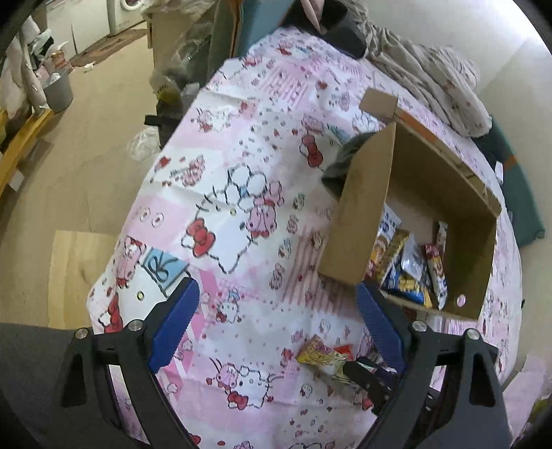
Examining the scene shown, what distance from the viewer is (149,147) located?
0.739 m

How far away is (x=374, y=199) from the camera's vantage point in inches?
7.51

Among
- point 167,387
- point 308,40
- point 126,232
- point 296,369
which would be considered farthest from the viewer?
point 308,40

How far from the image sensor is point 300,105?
14.50 inches

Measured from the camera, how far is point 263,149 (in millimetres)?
298

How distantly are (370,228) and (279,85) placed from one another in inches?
13.75

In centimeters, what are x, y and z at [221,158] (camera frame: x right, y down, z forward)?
(-7.4, -8.9, 27.5)

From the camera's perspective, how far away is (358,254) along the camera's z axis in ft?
0.607

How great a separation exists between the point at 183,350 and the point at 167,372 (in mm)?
33

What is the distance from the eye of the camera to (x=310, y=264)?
0.852 feet

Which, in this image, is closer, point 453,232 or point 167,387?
point 167,387

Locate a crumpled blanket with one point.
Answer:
(440, 82)

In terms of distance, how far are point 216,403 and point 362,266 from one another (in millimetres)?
204

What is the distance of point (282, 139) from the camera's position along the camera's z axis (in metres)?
0.313

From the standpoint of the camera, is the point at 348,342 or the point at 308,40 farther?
the point at 308,40

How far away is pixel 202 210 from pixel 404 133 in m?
0.254

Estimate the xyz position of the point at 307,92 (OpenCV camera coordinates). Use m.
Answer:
(0.066, -0.278, 0.393)

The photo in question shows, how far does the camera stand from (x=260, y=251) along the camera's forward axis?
0.242m
